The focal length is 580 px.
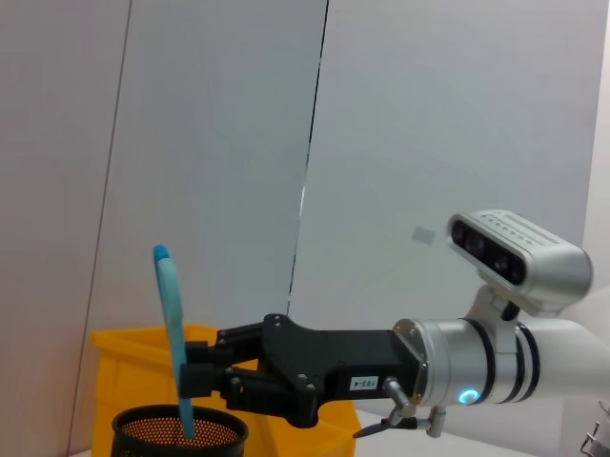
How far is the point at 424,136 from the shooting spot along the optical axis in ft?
2.838

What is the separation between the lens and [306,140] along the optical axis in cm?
93.8

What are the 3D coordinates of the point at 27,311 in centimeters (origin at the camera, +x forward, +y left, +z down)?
(50.5, 23.4, 7.0)

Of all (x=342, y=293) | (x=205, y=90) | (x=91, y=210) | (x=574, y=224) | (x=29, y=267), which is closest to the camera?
(x=29, y=267)

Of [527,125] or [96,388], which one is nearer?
[96,388]

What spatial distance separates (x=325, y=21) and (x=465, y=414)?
0.641m

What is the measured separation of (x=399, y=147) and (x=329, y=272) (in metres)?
0.222

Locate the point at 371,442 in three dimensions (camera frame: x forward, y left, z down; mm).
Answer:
(718, -89, 260)

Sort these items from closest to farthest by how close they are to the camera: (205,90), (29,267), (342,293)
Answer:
(29,267) < (205,90) < (342,293)

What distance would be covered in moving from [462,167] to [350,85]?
225 millimetres

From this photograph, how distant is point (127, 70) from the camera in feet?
1.912

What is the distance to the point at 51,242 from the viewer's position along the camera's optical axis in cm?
52.1

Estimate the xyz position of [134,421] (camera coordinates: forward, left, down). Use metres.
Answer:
(0.381, 0.106, 0.124)

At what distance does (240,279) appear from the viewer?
0.801 meters

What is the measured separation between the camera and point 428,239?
2.786 ft

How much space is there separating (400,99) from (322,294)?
32.4 cm

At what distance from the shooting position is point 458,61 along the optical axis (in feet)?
2.798

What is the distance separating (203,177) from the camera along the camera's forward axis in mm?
706

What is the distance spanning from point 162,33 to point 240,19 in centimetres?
15.4

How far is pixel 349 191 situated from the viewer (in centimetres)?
90.8

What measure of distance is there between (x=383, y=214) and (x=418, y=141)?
12.1 centimetres

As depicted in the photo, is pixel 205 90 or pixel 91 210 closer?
pixel 91 210

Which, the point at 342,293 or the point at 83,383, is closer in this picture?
the point at 83,383
